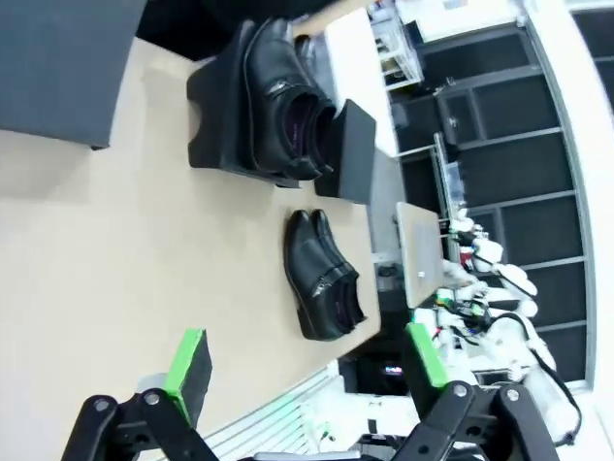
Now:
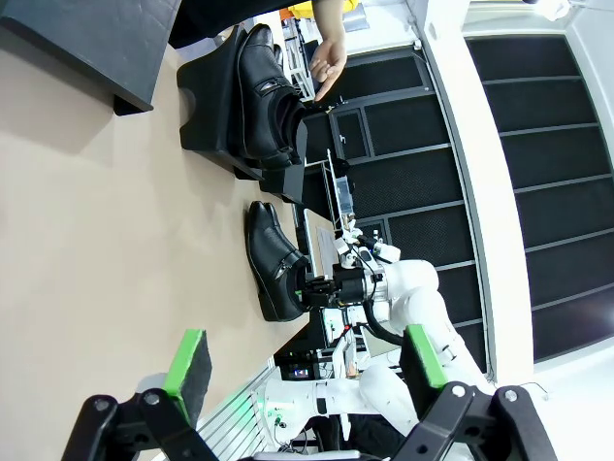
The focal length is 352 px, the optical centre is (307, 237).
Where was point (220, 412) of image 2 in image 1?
[260, 421]
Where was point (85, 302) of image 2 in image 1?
[53, 336]
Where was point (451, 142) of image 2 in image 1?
[562, 126]
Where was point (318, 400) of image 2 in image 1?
[369, 421]
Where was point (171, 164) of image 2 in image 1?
[172, 186]
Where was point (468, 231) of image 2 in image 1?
[578, 224]
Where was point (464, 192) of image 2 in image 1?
[574, 181]
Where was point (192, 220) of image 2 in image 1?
[201, 242]
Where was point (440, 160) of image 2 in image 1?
[551, 145]
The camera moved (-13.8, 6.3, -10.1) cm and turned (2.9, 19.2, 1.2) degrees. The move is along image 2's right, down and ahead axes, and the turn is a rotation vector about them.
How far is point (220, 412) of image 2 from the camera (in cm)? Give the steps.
Same point in image 1: (260, 421)
Lens distortion: too large to triangulate
Estimated depth: about 73.8 cm
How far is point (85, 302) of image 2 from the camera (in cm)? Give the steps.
Same point in image 1: (53, 336)
Lens distortion: too large to triangulate
Estimated depth: about 28.4 cm
